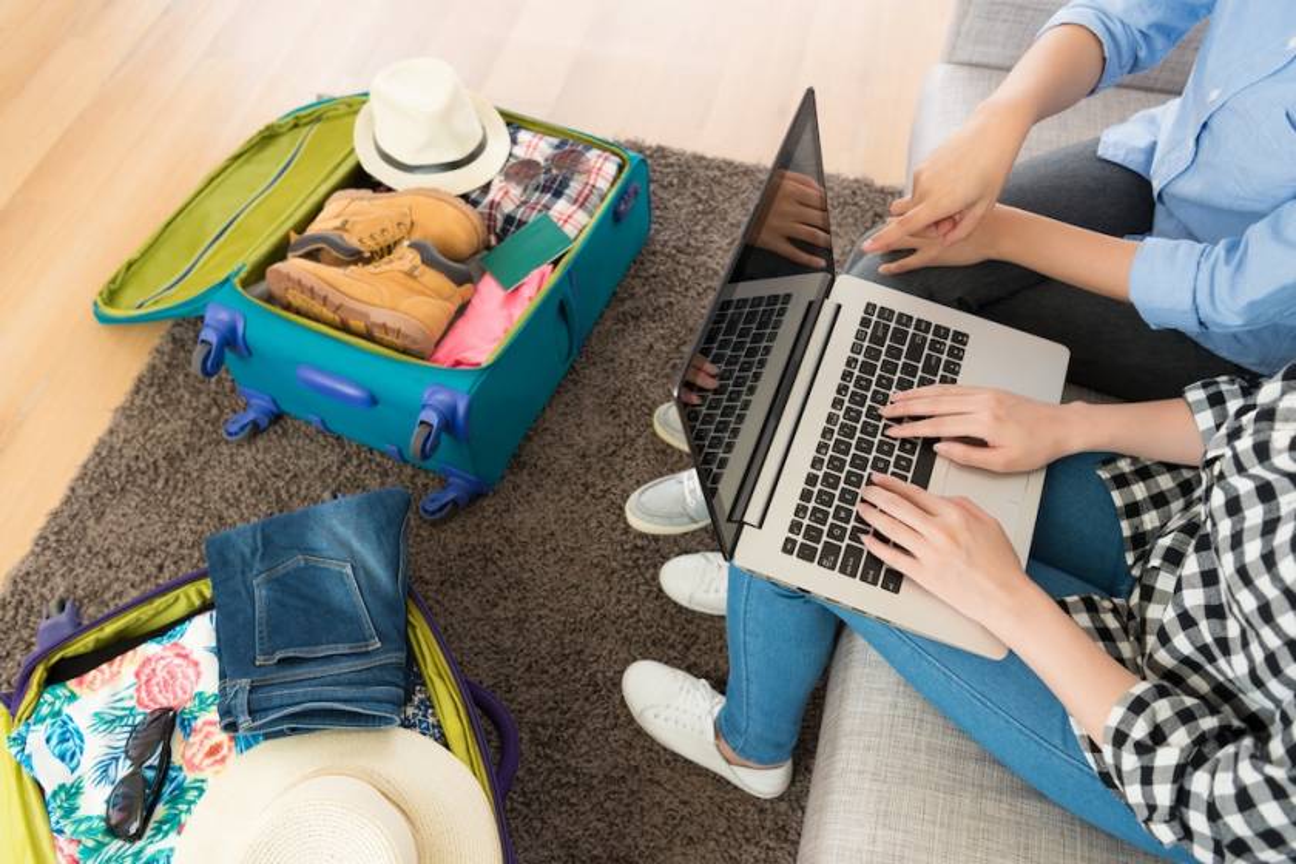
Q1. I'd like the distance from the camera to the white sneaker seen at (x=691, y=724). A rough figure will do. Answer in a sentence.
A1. Its depth is about 5 feet.

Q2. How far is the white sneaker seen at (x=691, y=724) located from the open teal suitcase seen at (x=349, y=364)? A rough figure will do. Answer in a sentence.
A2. My estimate is 2 feet.

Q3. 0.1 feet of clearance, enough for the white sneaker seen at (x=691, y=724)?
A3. No

